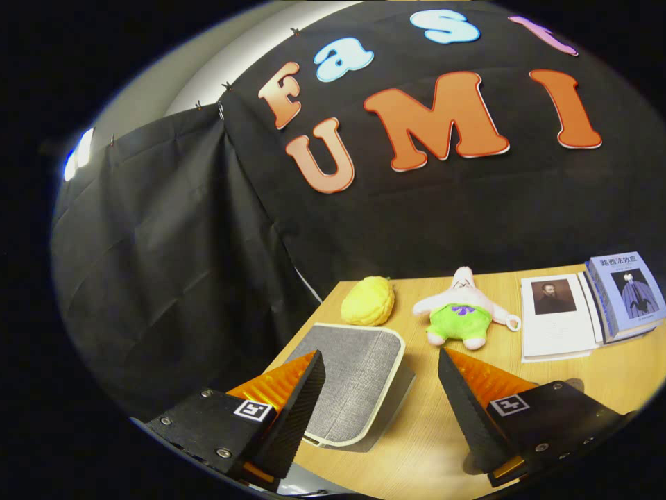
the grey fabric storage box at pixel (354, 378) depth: 313 mm
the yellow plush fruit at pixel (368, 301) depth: 612 mm
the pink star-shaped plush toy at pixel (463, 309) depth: 410 mm
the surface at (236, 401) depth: 74 mm
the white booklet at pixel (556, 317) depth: 295 mm
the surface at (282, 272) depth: 1179 mm
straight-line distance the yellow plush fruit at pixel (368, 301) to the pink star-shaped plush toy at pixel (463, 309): 269 mm
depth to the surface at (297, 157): 884 mm
